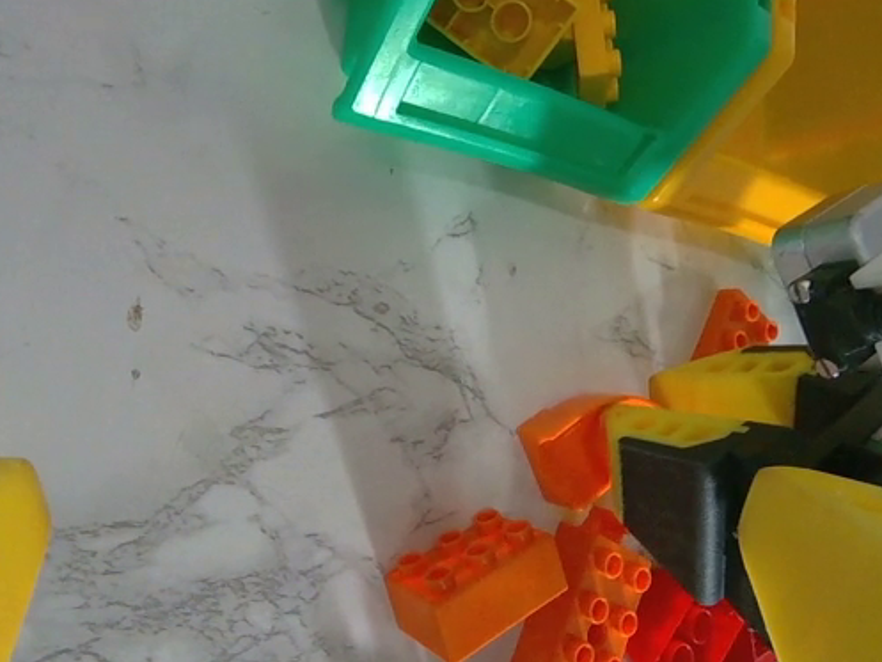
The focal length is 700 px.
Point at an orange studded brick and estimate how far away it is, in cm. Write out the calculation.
Location: (478, 579)
Edges: (402, 627), (551, 534)
Size in pixels = √((551 − 402)² + (627 − 534)²) = 176 px
Physical size ≈ 5.5 cm
Distance from the camera = focal length × physical size ÷ size in pixels = 700 × 5.5 ÷ 176 = 21.9 cm
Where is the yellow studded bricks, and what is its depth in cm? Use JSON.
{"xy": [504, 2], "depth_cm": 22.1}
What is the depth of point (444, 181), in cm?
24.9
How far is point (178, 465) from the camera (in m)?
0.198
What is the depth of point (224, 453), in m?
0.205
